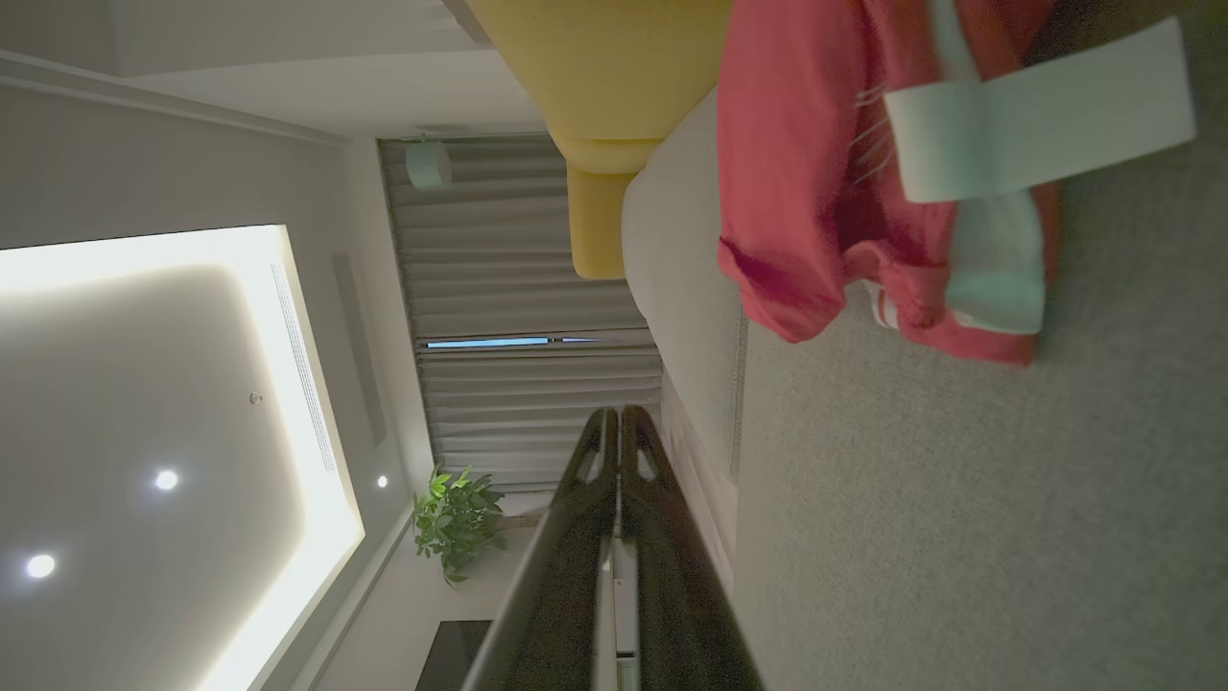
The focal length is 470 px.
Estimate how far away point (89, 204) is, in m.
1.633
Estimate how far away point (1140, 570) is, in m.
0.100
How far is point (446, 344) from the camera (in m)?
3.818
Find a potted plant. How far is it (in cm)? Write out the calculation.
Location: (457, 517)
Edges: (456, 474), (462, 580)
Size in pixels = √((462 - 456)² + (580 - 474)²) = 106 px
True size ≈ 77.4 cm
Depth = focal length × true size / size in pixels = 470 × 77.4 / 106 = 343.2 cm
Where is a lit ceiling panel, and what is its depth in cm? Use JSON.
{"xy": [144, 403], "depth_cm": 191.9}
